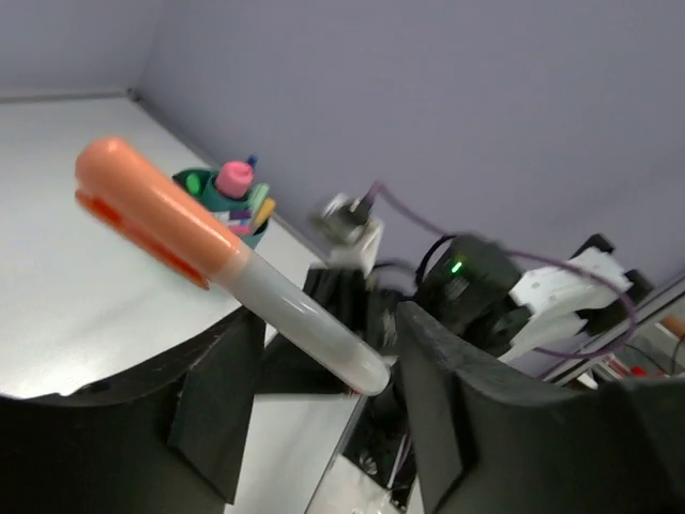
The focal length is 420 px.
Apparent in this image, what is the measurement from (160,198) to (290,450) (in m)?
0.462

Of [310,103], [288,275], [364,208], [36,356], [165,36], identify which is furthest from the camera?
[165,36]

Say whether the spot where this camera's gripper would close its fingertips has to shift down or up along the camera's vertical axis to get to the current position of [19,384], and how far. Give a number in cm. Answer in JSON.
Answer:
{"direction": "down", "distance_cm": 9.7}

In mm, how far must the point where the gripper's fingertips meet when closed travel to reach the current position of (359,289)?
183

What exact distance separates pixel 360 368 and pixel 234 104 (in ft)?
2.629

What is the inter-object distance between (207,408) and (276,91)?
790 millimetres

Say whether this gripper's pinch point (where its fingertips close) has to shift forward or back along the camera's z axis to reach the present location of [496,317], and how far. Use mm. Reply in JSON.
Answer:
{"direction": "forward", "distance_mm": 244}

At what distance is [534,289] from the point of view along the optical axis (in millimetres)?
449

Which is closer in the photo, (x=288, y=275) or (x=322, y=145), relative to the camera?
(x=288, y=275)

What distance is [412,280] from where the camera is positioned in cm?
84.2

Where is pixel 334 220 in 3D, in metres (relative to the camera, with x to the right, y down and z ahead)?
(-0.009, -0.035, 0.346)

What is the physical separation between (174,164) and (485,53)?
22.09 inches

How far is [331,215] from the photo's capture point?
346mm

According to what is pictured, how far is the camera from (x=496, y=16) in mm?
624

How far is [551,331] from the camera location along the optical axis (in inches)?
20.93

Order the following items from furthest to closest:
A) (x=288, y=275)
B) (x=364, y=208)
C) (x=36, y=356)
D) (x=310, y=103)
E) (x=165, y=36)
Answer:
(x=165, y=36)
(x=310, y=103)
(x=288, y=275)
(x=36, y=356)
(x=364, y=208)

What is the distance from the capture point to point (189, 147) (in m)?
0.848

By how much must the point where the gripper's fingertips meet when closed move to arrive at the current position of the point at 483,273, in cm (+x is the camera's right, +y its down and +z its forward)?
(11.2, -0.8, 17.2)

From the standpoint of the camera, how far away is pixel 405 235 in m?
0.811

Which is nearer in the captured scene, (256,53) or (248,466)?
(248,466)

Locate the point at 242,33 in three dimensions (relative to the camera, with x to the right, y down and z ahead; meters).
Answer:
(-0.191, -0.425, 0.770)

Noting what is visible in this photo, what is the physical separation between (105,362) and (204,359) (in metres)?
0.428

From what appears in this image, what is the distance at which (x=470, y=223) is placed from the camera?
756 millimetres

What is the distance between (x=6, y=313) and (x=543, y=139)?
0.747m

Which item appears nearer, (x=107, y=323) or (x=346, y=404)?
(x=107, y=323)

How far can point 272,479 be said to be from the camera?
46.1 centimetres

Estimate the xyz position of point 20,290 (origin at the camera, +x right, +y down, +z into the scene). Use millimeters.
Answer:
(-349, 30, 445)
